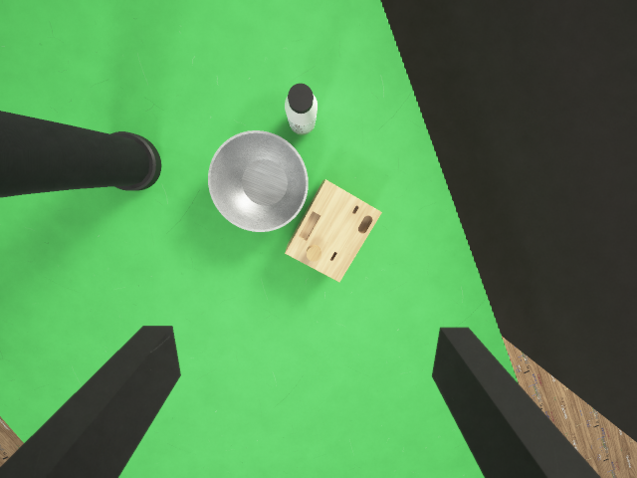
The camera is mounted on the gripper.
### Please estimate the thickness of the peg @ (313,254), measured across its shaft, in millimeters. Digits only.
23

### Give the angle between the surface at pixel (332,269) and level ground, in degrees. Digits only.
0

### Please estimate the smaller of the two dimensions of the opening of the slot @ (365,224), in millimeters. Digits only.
14

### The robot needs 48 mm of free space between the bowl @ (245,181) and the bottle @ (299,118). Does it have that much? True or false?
False

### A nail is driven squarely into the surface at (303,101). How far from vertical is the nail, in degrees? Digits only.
0

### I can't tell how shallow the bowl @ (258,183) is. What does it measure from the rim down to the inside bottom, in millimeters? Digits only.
61

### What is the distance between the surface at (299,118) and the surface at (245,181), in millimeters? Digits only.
153

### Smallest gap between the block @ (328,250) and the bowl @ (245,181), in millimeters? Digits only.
11

